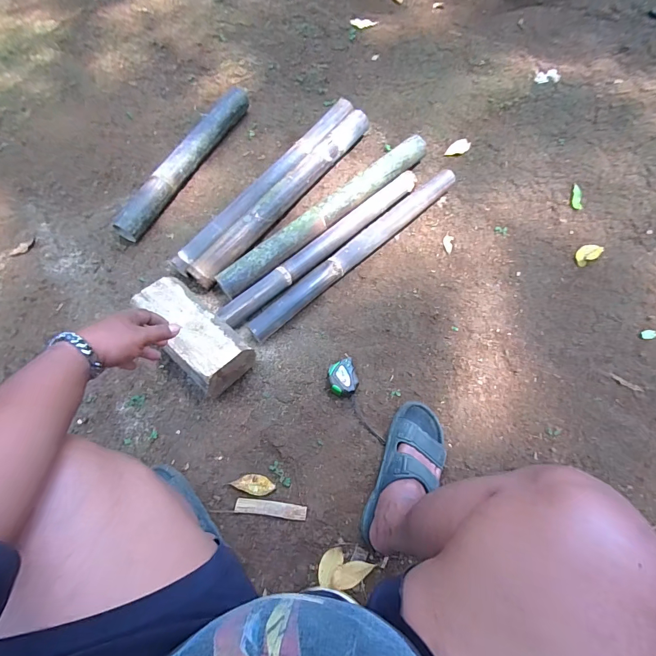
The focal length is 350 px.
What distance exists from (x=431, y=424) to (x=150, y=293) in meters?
0.67

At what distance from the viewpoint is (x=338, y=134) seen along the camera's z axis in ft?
3.36

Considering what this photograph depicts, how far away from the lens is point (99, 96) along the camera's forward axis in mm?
1205

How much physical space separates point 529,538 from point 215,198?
1055 millimetres

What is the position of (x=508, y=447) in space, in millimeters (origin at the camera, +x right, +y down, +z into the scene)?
(388, 258, 761)

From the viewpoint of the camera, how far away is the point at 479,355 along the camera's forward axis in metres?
0.84

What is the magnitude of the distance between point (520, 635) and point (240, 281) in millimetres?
778

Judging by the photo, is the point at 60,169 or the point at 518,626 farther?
the point at 60,169

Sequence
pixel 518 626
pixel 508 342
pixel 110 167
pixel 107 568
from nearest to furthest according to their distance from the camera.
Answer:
pixel 518 626 → pixel 107 568 → pixel 508 342 → pixel 110 167

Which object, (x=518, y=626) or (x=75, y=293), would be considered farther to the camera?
(x=75, y=293)

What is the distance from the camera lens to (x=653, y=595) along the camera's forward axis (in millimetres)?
262

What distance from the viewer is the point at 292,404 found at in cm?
80.2

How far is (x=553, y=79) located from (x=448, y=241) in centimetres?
74.4

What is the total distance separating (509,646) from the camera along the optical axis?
0.28 metres

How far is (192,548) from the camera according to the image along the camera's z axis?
15.10 inches

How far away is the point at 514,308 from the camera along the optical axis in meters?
0.89

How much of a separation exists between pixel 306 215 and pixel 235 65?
74.8 cm

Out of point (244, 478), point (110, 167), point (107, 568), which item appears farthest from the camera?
point (110, 167)

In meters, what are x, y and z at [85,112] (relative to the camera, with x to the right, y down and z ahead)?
(-0.806, -0.716, 1.177)

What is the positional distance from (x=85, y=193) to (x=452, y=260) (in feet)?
3.57

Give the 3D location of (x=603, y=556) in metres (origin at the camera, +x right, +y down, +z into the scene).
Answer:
(0.213, 0.177, 0.273)

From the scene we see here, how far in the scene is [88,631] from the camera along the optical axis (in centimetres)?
29.6
